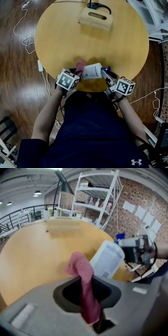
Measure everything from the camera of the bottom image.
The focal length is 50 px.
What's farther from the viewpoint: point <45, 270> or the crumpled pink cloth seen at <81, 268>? point <45, 270>
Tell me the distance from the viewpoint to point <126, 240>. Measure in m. about 0.122 m
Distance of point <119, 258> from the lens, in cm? about 12.7 cm
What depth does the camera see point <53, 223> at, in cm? about 27.3 cm
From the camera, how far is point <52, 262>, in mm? about 174 mm
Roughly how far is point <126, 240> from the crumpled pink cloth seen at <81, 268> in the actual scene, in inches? about 6.1 in
